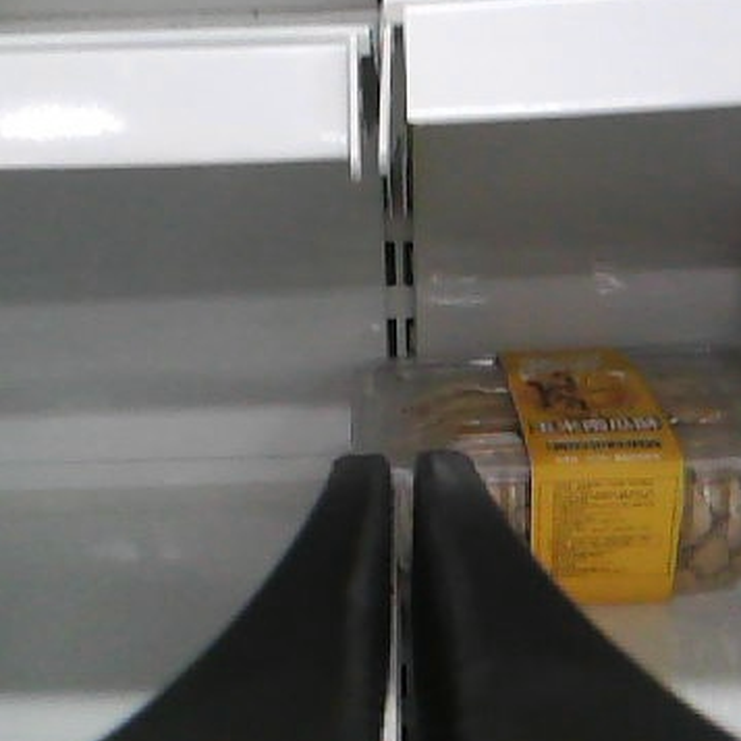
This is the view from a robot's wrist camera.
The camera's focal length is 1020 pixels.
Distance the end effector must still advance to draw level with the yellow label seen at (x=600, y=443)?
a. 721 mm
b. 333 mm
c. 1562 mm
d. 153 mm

b

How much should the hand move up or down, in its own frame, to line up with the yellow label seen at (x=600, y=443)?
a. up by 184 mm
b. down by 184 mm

b

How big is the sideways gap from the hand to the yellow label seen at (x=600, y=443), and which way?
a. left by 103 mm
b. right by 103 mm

b

